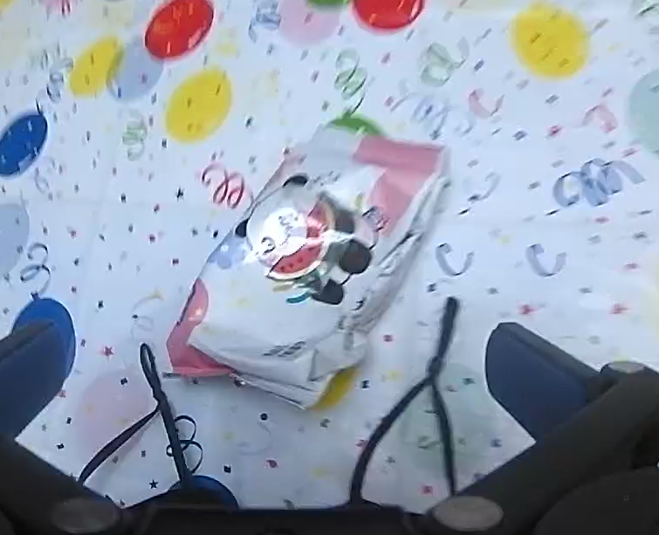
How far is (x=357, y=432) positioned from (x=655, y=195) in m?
0.166

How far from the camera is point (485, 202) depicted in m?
0.283

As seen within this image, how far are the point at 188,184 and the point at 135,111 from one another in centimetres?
6.1

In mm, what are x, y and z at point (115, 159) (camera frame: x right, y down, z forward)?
(-113, -56, 330)

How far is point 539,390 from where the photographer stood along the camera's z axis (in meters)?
0.113

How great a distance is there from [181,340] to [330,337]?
0.064 metres

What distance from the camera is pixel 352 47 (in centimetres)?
32.4

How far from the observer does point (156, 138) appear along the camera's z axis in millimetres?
329

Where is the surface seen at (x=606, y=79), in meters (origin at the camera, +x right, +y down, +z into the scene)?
(0.137, -0.087, 0.289)

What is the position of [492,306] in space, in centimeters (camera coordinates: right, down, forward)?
(6.8, 1.7, 26.8)

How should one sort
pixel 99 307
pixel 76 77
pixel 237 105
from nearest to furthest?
pixel 99 307 → pixel 237 105 → pixel 76 77

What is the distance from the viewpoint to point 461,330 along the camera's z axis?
267mm

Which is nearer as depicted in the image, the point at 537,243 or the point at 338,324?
the point at 338,324

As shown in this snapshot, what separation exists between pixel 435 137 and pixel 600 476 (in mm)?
241

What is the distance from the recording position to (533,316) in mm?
262

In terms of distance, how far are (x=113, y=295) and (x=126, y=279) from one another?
0.033ft

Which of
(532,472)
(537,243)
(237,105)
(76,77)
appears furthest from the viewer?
(76,77)

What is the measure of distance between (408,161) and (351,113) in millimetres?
58

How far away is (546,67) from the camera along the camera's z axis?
0.297 m

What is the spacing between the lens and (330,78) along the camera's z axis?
32.0 cm

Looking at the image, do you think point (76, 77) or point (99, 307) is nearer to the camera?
point (99, 307)

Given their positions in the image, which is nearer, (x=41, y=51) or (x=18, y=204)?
(x=18, y=204)

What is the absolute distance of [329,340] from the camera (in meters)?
0.232
